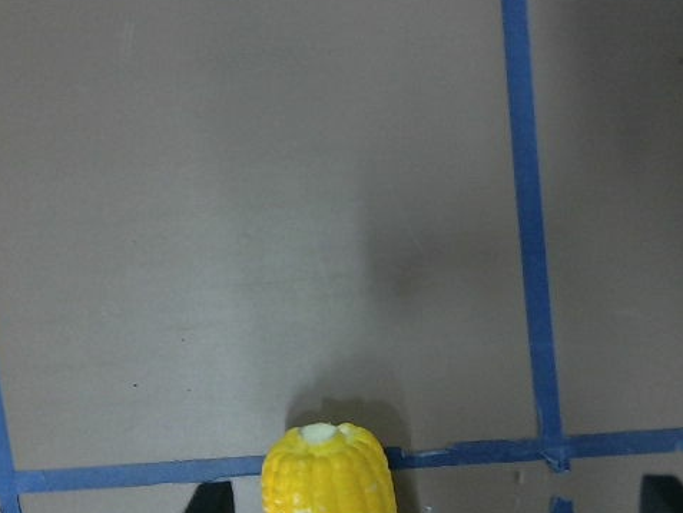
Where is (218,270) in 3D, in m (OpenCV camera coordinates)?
(-0.051, 0.006, 0.280)

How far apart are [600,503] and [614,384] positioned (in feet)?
0.17

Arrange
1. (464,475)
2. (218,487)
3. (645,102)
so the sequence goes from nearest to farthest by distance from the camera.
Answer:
(218,487) < (645,102) < (464,475)

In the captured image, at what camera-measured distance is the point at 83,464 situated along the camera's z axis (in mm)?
297

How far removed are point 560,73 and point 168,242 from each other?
172mm

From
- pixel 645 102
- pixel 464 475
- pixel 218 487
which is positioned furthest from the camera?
pixel 464 475

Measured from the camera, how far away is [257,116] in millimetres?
270

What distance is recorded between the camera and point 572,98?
0.25 metres

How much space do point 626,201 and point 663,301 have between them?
4.3 centimetres

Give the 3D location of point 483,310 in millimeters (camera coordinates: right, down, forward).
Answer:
(58, 22, 267)

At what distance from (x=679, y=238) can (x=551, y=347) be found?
66mm

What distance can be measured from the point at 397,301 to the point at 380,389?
0.124ft

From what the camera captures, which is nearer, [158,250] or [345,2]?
[345,2]

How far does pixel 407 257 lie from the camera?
26.9 cm

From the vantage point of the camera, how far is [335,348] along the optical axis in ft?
0.91

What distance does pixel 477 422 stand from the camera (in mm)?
273

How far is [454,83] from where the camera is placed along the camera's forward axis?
0.850 ft

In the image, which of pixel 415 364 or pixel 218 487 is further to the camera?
pixel 415 364

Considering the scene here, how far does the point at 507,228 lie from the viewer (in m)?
0.26

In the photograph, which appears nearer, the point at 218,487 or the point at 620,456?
the point at 218,487

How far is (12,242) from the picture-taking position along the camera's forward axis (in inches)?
11.40

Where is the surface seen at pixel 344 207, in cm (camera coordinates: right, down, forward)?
(0.1, -2.0, 27.0)

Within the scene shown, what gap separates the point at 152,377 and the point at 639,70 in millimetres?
234
